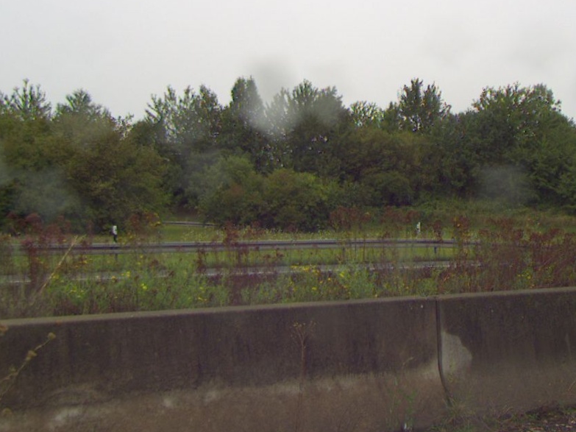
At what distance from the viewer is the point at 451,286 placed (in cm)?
557

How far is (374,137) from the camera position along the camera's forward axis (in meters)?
62.0

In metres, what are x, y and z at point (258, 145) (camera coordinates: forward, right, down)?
(65.68, -2.63, -6.20)

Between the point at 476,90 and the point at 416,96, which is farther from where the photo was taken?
the point at 416,96

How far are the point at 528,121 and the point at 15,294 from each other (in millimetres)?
63897

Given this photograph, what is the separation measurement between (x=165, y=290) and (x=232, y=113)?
61310mm

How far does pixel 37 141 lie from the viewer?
33.4 meters

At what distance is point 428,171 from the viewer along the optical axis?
62284mm

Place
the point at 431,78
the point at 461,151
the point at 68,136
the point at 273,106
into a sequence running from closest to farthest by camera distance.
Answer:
the point at 68,136 → the point at 461,151 → the point at 273,106 → the point at 431,78

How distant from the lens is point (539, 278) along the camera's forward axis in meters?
5.56

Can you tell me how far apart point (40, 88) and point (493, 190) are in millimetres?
46273

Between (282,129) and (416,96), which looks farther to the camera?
(416,96)

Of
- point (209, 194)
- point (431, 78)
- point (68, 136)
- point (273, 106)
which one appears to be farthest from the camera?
point (431, 78)

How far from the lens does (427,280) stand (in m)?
5.80

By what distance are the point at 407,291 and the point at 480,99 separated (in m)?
64.6

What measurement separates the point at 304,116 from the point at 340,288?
5772 cm

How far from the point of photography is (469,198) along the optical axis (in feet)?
196

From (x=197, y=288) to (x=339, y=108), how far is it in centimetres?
6455

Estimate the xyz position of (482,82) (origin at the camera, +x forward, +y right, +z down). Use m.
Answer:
(66.16, 17.89, -11.75)

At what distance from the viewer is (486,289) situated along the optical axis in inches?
200

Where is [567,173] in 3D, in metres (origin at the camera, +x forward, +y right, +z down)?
(59.88, 23.26, -3.44)

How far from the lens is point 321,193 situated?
41.0m

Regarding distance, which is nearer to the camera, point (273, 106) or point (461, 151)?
point (461, 151)
